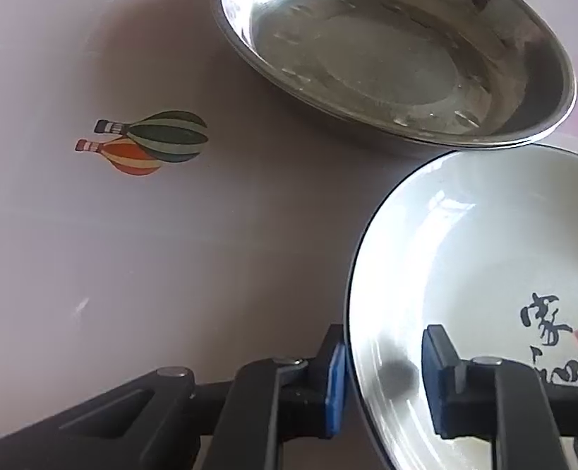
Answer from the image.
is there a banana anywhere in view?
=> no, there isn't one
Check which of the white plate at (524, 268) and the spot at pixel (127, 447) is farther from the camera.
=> The white plate at (524, 268).
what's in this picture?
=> a shiny metal bowl and a white dish with dark markings sit on a pale surface with a hot air balloon print, with black gripper fingers at the bottom.
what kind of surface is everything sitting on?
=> a smooth, pale pinkish surface
